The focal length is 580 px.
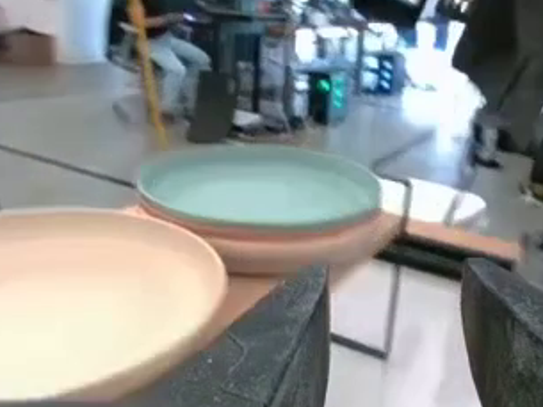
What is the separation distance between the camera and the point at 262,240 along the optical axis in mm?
370

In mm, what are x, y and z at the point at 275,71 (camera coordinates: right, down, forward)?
(37, -974, 4275)

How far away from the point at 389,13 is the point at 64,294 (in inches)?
8.89

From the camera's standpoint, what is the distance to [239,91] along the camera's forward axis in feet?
14.005

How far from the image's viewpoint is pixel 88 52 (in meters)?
5.829

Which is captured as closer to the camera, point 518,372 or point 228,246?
point 518,372

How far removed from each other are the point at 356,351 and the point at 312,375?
0.516m

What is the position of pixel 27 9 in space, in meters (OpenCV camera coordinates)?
(-2.262, -1.824, 5.667)

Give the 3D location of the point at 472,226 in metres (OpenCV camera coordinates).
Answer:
(0.533, 0.062, 1.475)

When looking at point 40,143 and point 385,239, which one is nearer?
point 385,239

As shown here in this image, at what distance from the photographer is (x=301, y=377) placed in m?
0.077

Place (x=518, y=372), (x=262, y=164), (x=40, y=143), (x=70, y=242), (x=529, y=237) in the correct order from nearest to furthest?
1. (x=518, y=372)
2. (x=70, y=242)
3. (x=262, y=164)
4. (x=529, y=237)
5. (x=40, y=143)

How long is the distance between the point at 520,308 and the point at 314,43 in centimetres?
484.5

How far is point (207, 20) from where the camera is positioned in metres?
4.037

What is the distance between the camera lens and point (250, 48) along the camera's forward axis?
421.8cm

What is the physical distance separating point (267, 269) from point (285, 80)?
4.026 meters

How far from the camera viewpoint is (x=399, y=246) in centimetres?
80.3

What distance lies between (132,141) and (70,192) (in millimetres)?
1030

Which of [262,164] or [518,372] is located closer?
[518,372]

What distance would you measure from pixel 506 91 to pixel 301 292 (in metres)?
0.158

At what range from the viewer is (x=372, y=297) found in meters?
0.685

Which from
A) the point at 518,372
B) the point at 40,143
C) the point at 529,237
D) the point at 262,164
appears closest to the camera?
the point at 518,372

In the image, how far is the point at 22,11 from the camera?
18.588ft
